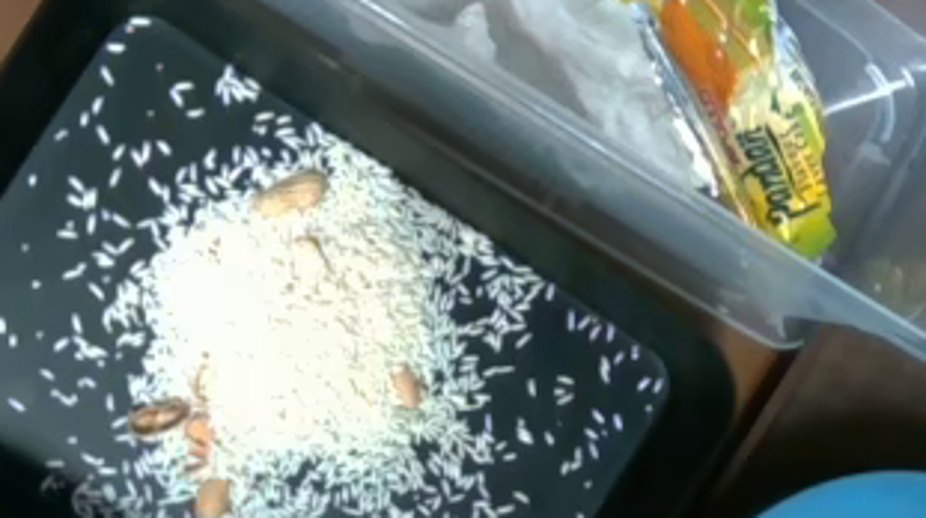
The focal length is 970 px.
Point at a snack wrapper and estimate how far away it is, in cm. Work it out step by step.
Location: (722, 43)
Endpoints: (679, 121), (808, 74)
Size in pixels = √((808 − 679)² + (121 − 74)²) = 137 px
Actual size ≈ 5.1 cm
Depth = focal length × actual size ÷ size in pixels = 970 × 5.1 ÷ 137 = 36.1 cm
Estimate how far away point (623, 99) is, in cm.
34.0
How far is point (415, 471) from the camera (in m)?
0.368
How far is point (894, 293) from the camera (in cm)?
34.5
